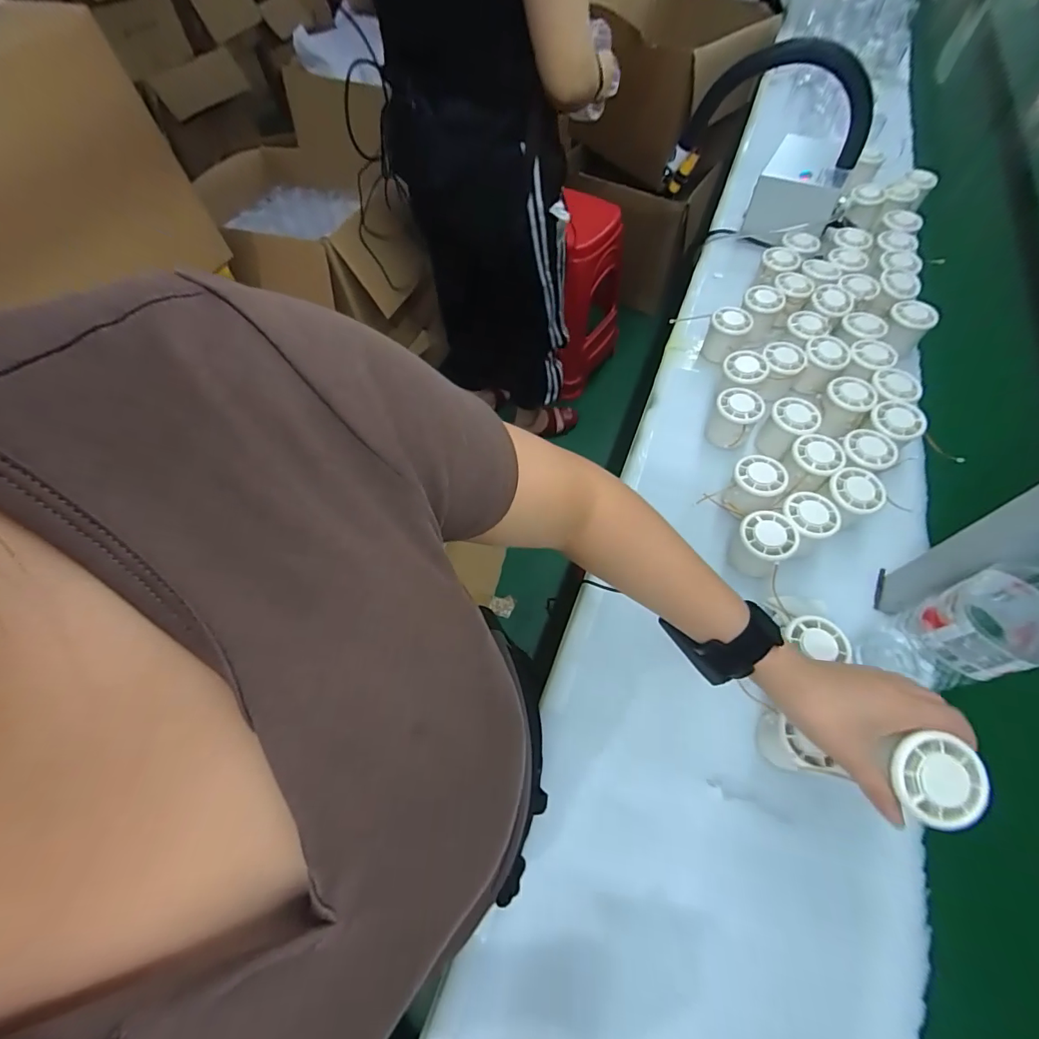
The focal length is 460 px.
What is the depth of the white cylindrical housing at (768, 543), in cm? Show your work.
Endpoints: (729, 543), (800, 542)
Real size ~ 7.7 cm
Size in the image = sqrt((800 - 729)**2 + (543 - 542)**2) = 71 px
Depth = focal length * real size / size in the image = 460 * 7.7 / 71 = 49.9 cm
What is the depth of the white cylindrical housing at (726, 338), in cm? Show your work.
Endpoints: (739, 307), (712, 363)
Real size ~ 8.9 cm
Size in the image = sqrt((739 - 712)**2 + (363 - 307)**2) = 62 px
Depth = focal length * real size / size in the image = 460 * 8.9 / 62 = 66.0 cm
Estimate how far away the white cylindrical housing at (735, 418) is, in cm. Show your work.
Endpoints: (732, 387), (732, 449)
Real size ~ 7.8 cm
Size in the image = 449 - 387 = 62 px
Depth = focal length * real size / size in the image = 460 * 7.8 / 62 = 57.9 cm
